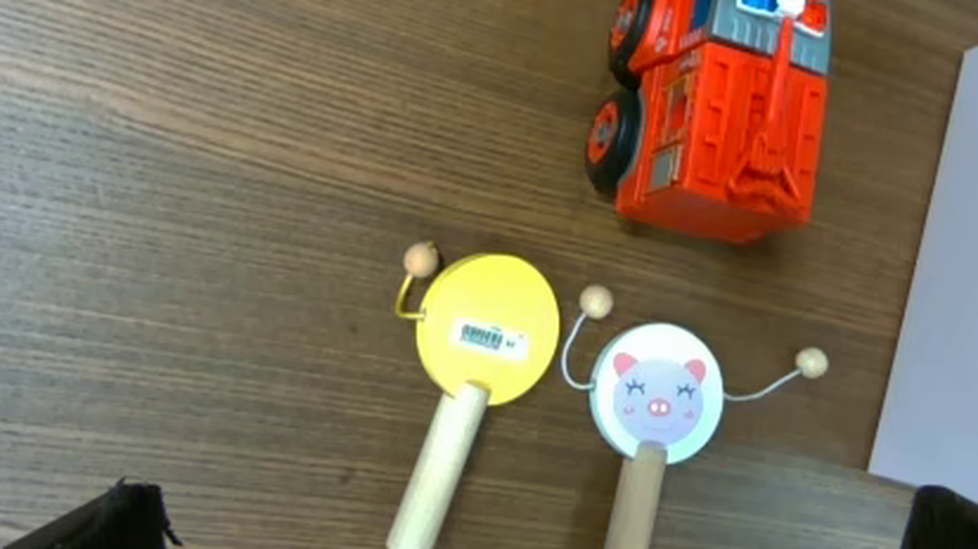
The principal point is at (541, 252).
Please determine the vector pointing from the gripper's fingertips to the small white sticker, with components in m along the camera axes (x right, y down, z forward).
-0.017, -0.008, 0.156
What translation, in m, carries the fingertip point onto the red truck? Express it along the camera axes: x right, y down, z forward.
0.055, -0.080, 0.132
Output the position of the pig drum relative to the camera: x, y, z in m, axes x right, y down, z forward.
0.042, 0.050, 0.274
